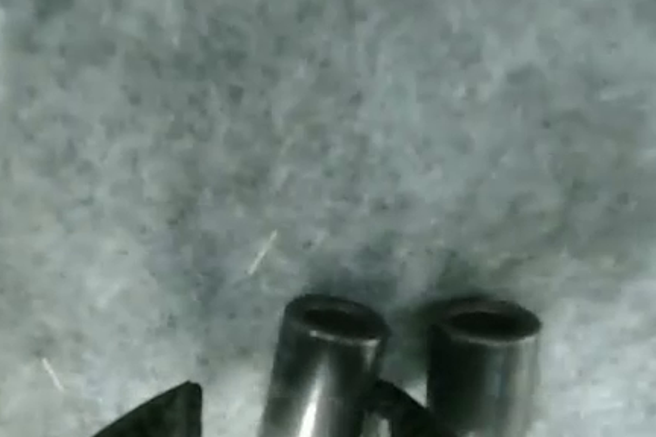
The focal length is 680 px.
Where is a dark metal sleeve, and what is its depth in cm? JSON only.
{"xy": [331, 337], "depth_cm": 10.6}
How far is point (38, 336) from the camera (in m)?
0.12
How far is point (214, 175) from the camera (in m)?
0.11
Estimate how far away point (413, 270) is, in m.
0.12
